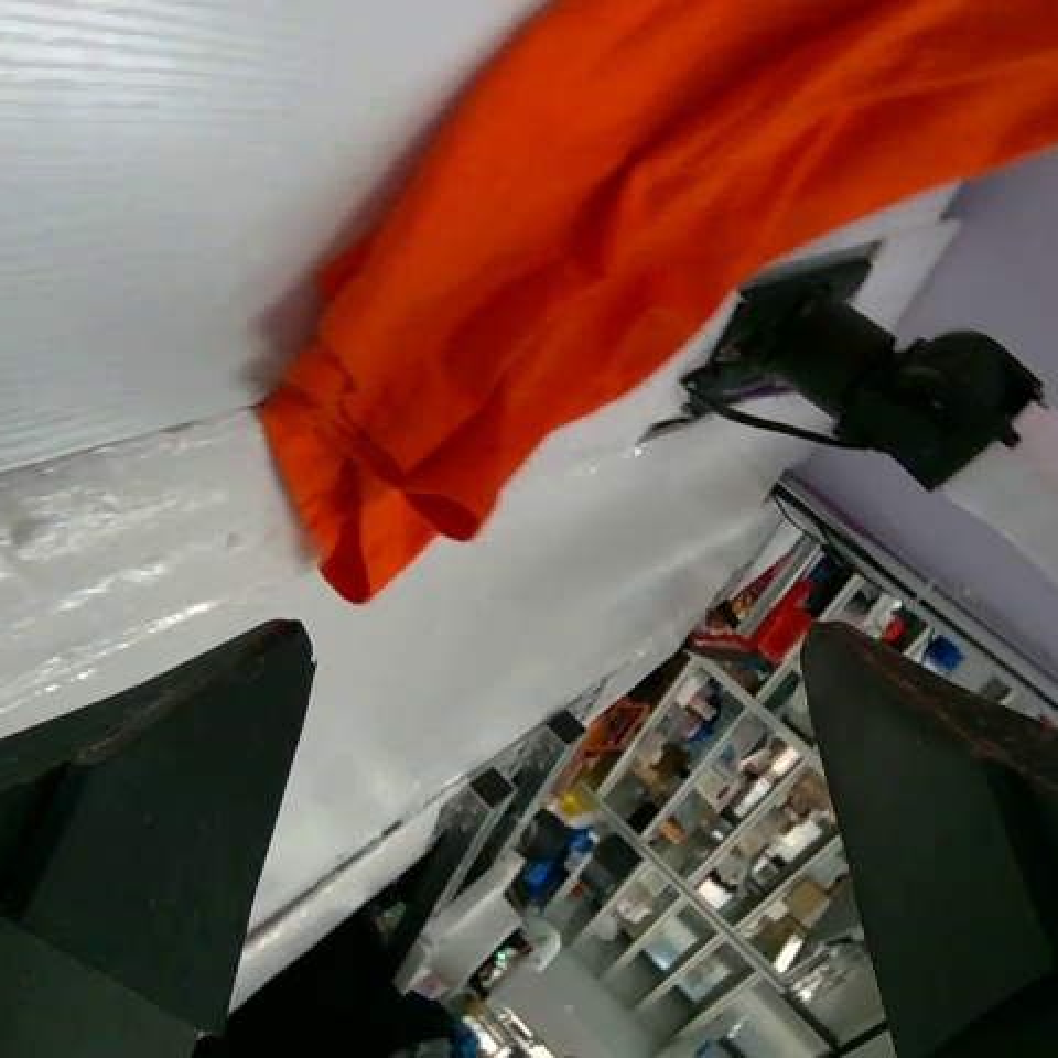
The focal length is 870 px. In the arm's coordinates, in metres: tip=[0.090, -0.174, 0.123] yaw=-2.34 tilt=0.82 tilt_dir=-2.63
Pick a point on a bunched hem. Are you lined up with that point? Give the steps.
Bunched hem: pixel (373, 474)
Going straight down, the gripper lands at: (159, 265)
Gap right in the picture ≈ 0.021 m
Gap up in the picture ≈ -0.097 m
Picture right, in the arm's axes = (cos(yaw), sin(yaw)) = (cos(-2.34), sin(-2.34)) = (-0.696, -0.718)
Picture up, in the arm's axes = (-sin(yaw), cos(yaw)) = (0.718, -0.696)
Move = gap right · picture right + gap up · picture up = 0.021 · (-0.696, -0.718) + (-0.097) · (0.718, -0.696) = (-0.084, 0.052) m
Goal = tip + move = (0.090, -0.174) + (-0.084, 0.052) = (0.006, -0.122) m
Distance to move = √((-0.084)² + 0.052²) = 0.099 m
Lined up (within 0.02 m)? 0.099 ≥ 0.02, so no
